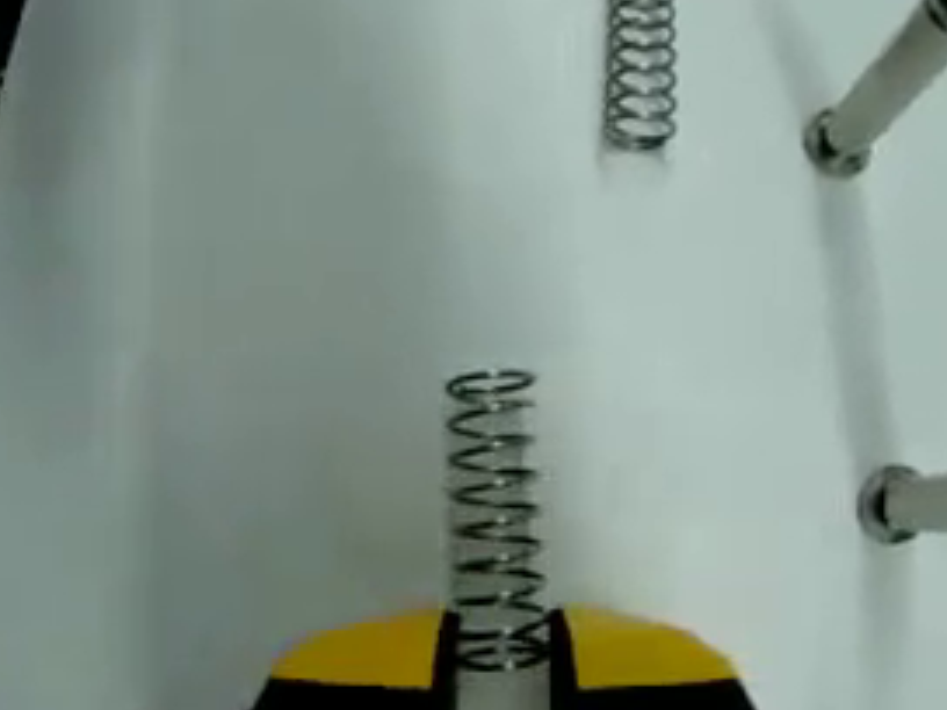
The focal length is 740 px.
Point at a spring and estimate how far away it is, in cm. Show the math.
Pixel: (499, 586)
Edge pixels: (452, 521), (539, 519)
Apparent span = √((539 − 452)² + (521 − 519)²) = 87 px
Physical span ≈ 1.6 cm
Depth = focal length × physical span / apparent span = 740 × 1.6 / 87 = 13.6 cm
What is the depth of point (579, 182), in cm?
15.5
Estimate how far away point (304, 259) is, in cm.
14.8
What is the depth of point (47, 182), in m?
0.153
